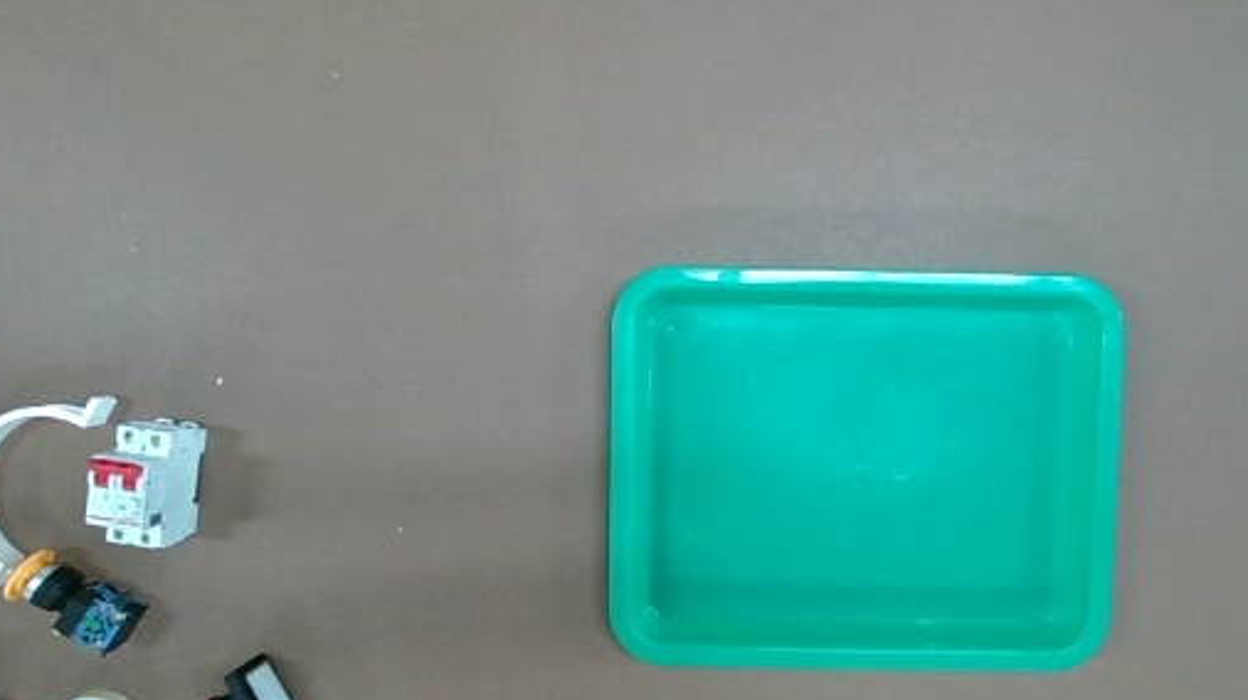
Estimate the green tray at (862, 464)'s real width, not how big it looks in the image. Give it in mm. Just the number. 331
